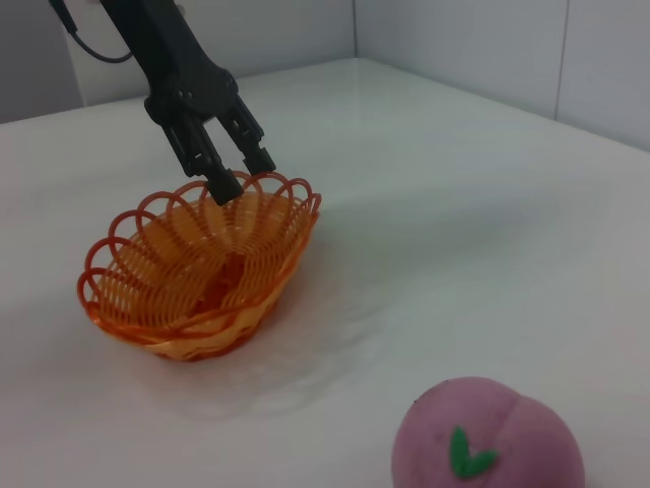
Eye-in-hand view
Q: Please tell me the depth of the spot at pixel 432,200 as seen from the camera.
A: 478 mm.
Q: Please tell me the depth of the spot at pixel 29,115 as seen from the camera.
A: 857 mm.
Q: Please tell me the depth of the spot at pixel 634,431 as seen from the camera.
A: 266 mm.
